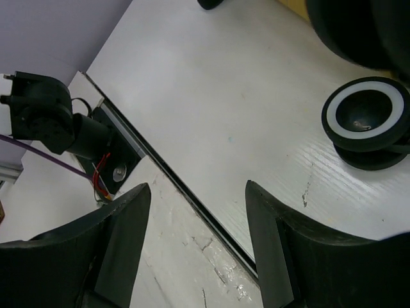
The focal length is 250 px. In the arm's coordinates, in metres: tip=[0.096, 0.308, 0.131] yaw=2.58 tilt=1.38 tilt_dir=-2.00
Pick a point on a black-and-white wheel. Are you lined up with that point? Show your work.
Black-and-white wheel: pixel (365, 121)
Spot straight below the gripper: (272, 222)
Error right in the picture: about 0.093 m
Error up in the picture: about 0.046 m
Picture right, in the arm's axes = (cos(yaw), sin(yaw)) = (cos(2.58), sin(2.58)) = (-0.846, 0.533)
Picture up, in the arm's axes = (-sin(yaw), cos(yaw)) = (-0.533, -0.846)
Move = error right * picture right + error up * picture up = 0.093 * (-0.846, 0.533) + 0.046 * (-0.533, -0.846) = (-0.103, 0.011) m
Target = tip + move = (0.096, 0.308) + (-0.103, 0.011) = (-0.007, 0.319) m
Distance to move = sqrt((-0.103)^2 + 0.011^2) = 0.104 m
Lined up (within 0.02 m)? 0.104 >= 0.02, so no
